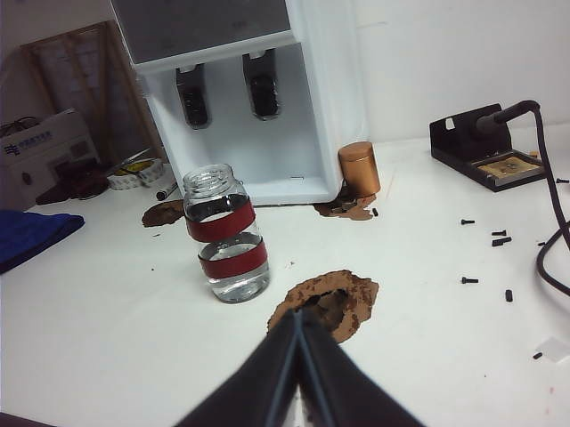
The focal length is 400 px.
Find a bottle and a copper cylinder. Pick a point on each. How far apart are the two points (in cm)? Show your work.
Bottle: pixel (218, 209), depth ≈ 36.0 cm
Copper cylinder: pixel (354, 156), depth ≈ 53.1 cm
Offset in the image plane ≈ 16.5 cm
Depth offset = 53.1 - 36.0 = 17.1 cm
Total distance = √(offset in the image plane² + depth offset²) = √(16.5² + 17.1²) = 23.8 cm
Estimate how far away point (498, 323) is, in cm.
30.6
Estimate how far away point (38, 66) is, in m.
1.916
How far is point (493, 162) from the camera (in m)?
0.536
